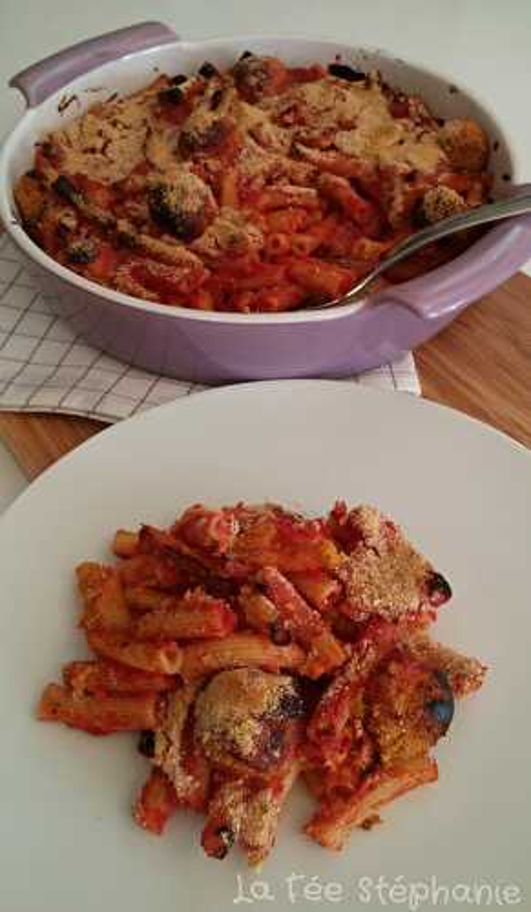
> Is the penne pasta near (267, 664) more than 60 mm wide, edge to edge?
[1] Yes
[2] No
1
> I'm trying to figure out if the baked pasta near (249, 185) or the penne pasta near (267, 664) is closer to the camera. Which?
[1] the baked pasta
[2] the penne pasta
2
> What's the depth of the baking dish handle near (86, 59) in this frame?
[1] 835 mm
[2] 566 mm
1
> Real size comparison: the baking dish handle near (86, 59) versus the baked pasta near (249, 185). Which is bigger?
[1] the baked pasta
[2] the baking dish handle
1
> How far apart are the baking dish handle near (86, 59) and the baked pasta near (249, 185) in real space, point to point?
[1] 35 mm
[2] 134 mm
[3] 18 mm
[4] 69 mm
2
